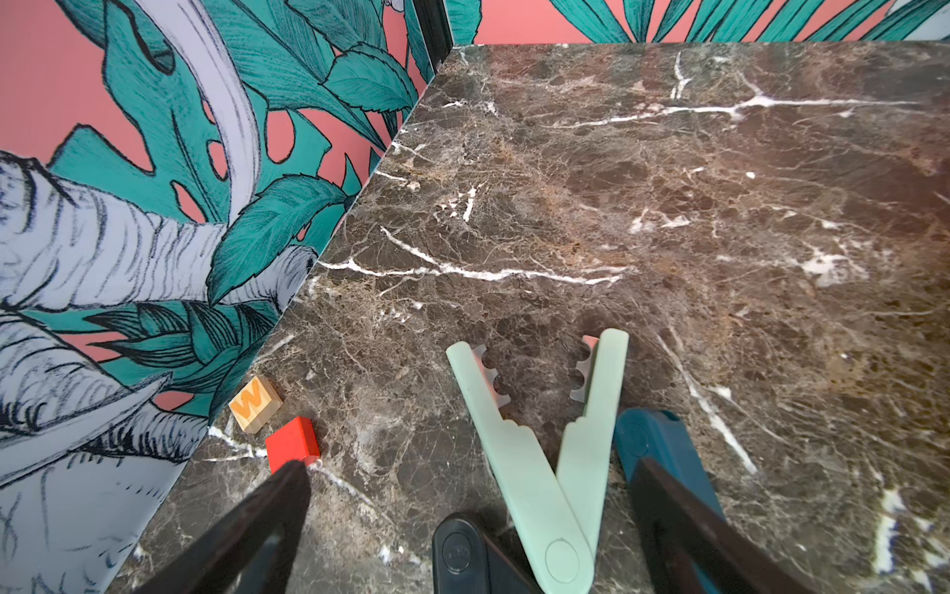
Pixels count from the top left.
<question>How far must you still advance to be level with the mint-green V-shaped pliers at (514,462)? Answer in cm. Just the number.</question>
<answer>6.6</answer>
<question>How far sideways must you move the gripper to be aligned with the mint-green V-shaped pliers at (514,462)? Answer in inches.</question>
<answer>1.1 right</answer>
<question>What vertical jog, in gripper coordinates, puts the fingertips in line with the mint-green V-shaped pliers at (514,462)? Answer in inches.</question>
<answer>3.2 down</answer>
